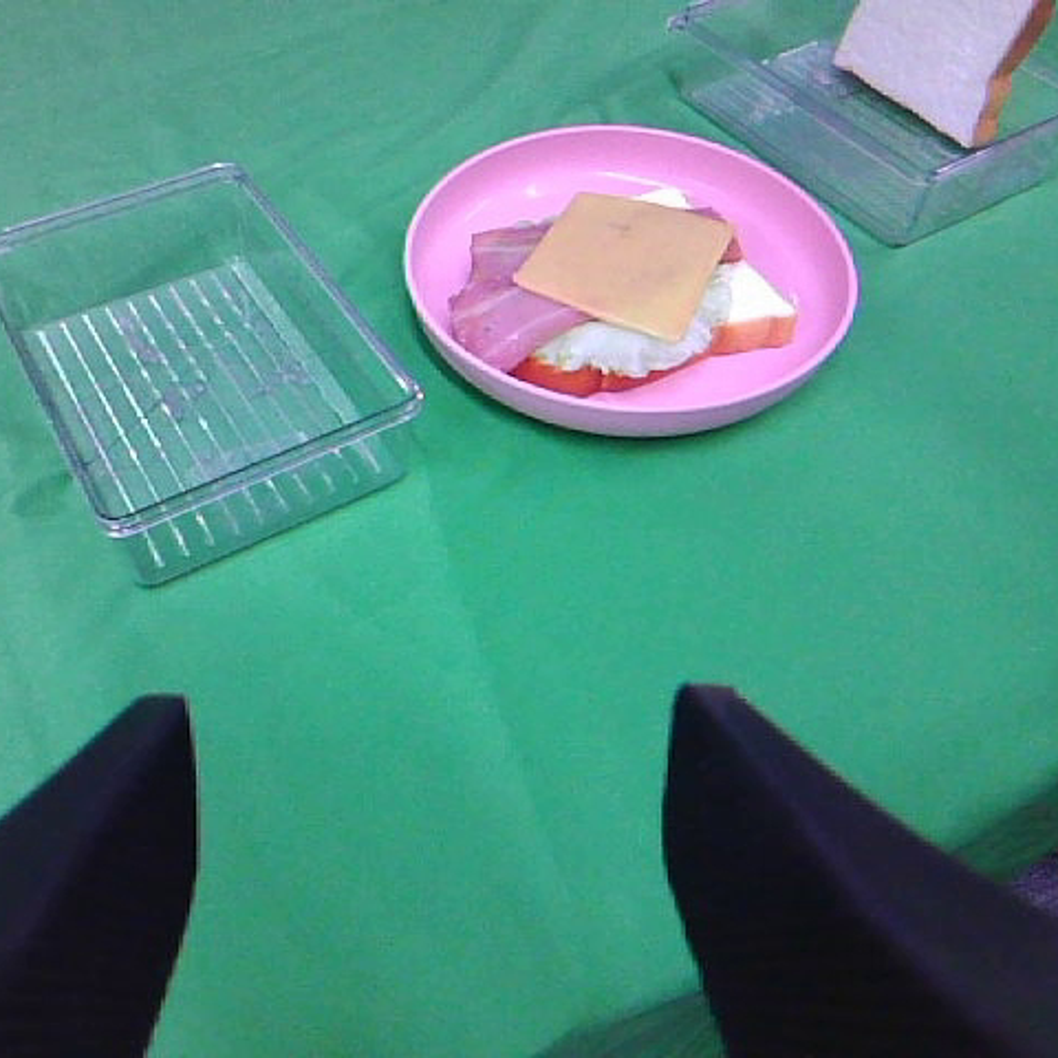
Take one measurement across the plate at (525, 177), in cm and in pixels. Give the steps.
Real size ~ 20.7 cm
Edge pixels: (406, 281), (856, 281)
Apparent size = 856 - 406 = 450 px
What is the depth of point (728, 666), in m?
0.406
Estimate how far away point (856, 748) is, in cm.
38.6
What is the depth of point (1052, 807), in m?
0.403
